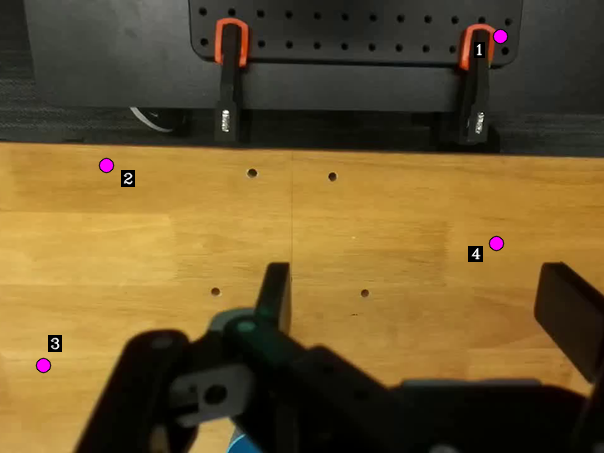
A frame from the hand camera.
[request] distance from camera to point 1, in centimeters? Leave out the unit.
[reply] 46
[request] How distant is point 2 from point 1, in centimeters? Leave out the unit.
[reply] 42
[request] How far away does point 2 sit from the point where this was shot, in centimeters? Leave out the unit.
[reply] 47
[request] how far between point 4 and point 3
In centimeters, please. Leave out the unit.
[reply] 51
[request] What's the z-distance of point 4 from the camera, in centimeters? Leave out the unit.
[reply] 48
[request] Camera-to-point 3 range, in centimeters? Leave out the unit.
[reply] 52
